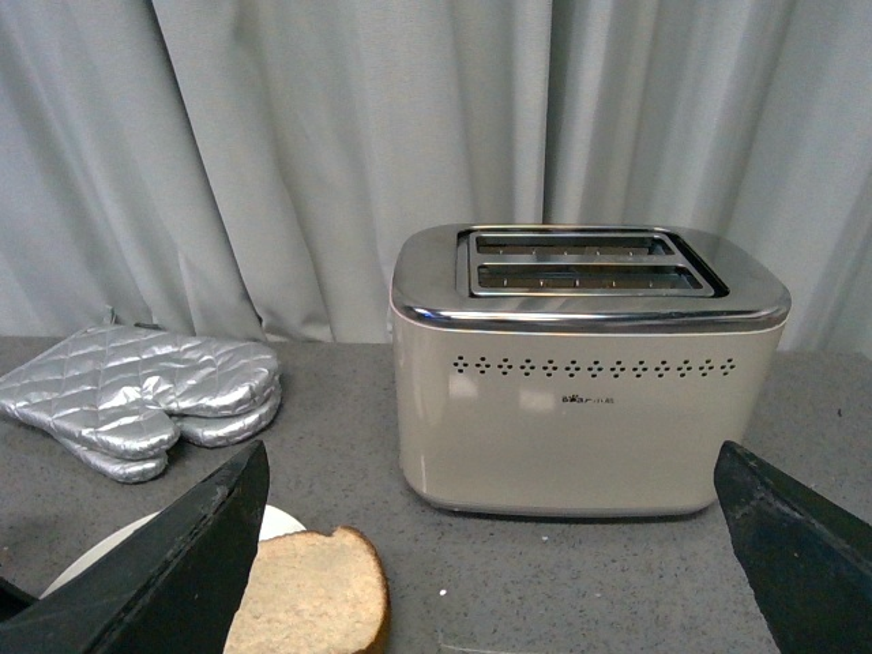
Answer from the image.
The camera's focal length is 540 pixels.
[request] Which half of a mirrored copy of this photo contains the toaster, left or right?
[reply] left
[request] Would turning the camera left swing it toward or away from the toaster?
[reply] away from
